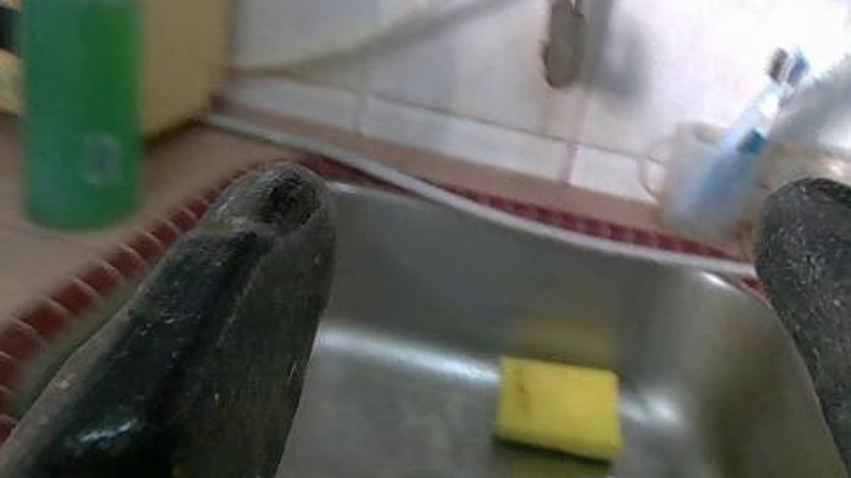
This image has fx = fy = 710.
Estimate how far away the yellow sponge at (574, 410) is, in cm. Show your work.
Physical size ≈ 9.3 cm
Edge pixels: (499, 400), (618, 417)
Apparent size = √((618 − 499)² + (417 − 400)²) = 120 px
Depth = focal length × physical size / apparent size = 710 × 9.3 / 120 = 55.0 cm
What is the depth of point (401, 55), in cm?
61.0
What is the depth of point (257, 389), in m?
0.072
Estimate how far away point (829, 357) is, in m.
0.083
